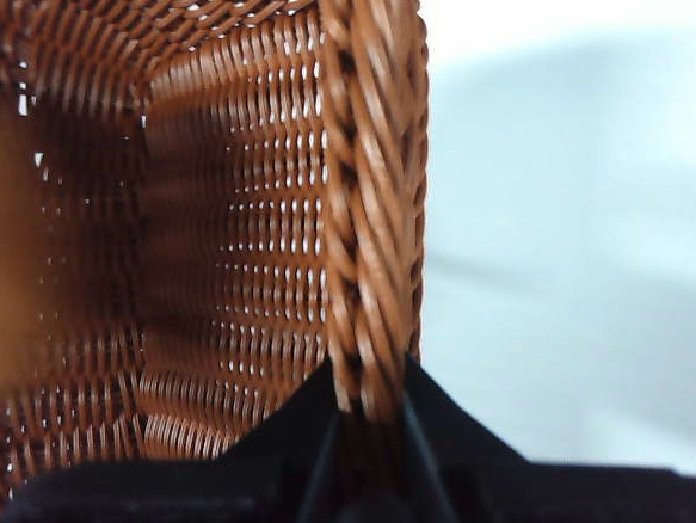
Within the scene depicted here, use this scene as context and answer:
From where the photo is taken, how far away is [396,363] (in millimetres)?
103

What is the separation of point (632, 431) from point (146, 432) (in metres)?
0.220

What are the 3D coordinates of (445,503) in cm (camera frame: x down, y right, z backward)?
(3.2, 1.3, -7.2)

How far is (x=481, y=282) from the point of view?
30.0 centimetres

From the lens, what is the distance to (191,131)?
0.236m

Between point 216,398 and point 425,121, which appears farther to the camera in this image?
point 216,398

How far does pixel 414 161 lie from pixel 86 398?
8.01 inches

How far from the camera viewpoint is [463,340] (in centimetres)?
29.9

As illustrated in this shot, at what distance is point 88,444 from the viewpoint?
0.243 m

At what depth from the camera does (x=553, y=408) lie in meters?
0.261

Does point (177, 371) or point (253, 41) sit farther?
point (177, 371)

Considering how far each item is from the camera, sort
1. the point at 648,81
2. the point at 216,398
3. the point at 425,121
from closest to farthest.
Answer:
the point at 425,121 → the point at 216,398 → the point at 648,81

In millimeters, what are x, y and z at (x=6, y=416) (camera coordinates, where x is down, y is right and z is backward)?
(63, -138, -225)

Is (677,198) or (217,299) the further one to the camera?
(677,198)

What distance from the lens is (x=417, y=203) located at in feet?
0.416

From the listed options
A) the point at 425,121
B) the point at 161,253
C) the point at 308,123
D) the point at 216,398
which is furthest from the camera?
the point at 161,253

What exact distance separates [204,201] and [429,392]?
0.517 feet

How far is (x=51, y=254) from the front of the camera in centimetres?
23.9

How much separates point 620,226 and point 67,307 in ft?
0.859

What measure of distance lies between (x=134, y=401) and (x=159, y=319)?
41mm

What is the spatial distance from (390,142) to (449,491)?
0.060 m

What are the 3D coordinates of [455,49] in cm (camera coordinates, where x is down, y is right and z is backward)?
(-13.9, 7.1, -35.0)

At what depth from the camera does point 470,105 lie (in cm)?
33.2
